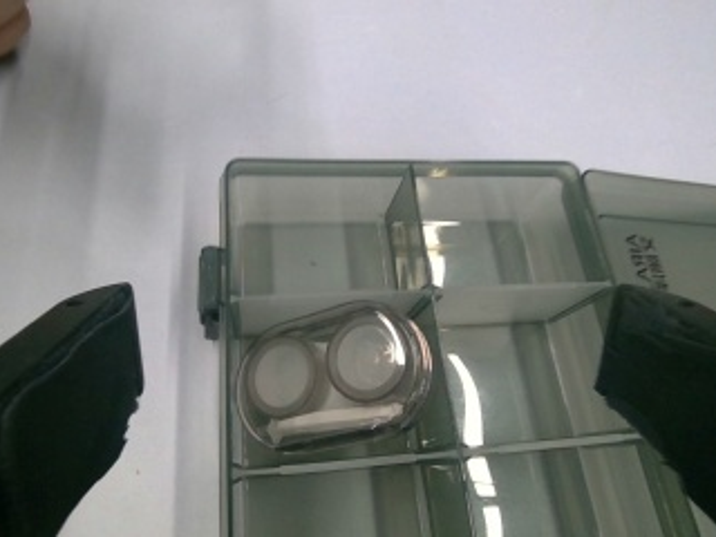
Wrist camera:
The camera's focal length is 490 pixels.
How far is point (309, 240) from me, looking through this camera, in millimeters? 200 millimeters.
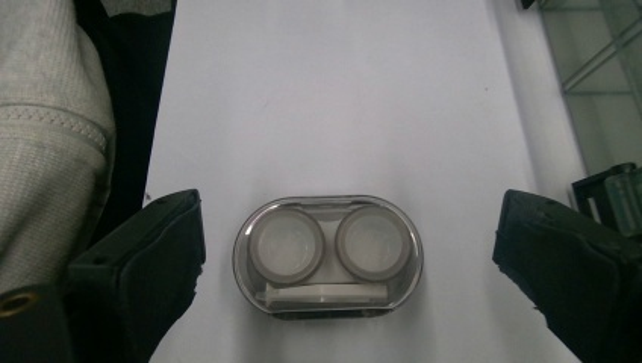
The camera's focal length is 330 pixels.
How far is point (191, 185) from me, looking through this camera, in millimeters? 137 millimeters.
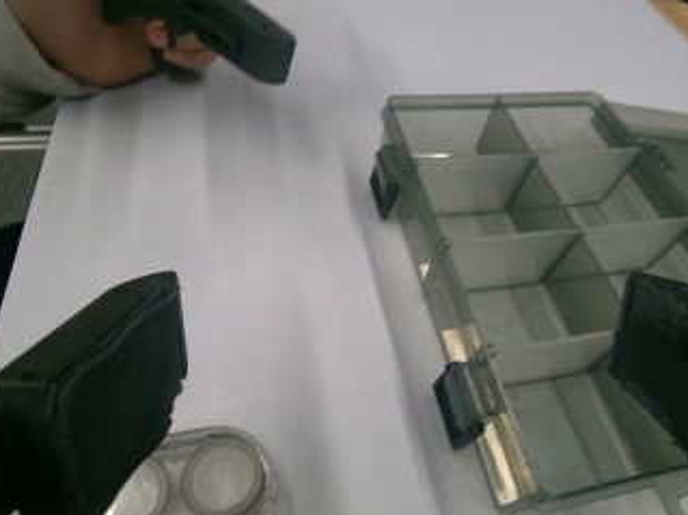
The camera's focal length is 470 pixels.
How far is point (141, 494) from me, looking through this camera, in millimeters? 149 millimeters.
